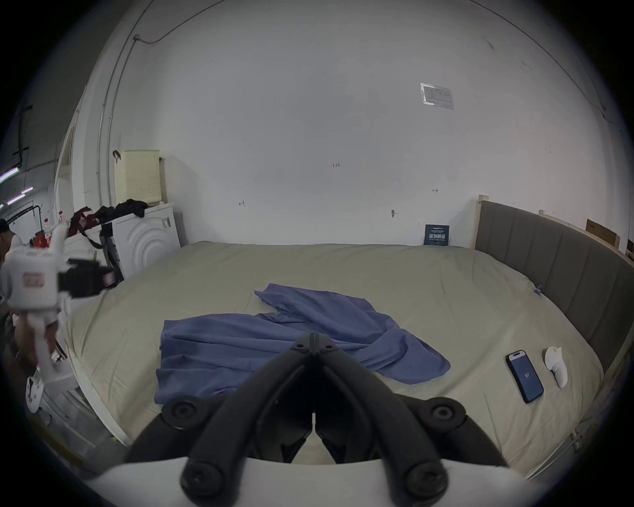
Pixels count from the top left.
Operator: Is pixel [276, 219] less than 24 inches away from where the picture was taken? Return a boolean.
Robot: False
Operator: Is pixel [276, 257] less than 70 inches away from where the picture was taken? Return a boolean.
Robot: True
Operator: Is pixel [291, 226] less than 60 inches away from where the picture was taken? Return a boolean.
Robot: True
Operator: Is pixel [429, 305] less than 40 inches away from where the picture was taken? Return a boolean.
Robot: True
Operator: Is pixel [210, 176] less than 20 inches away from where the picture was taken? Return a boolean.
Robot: False
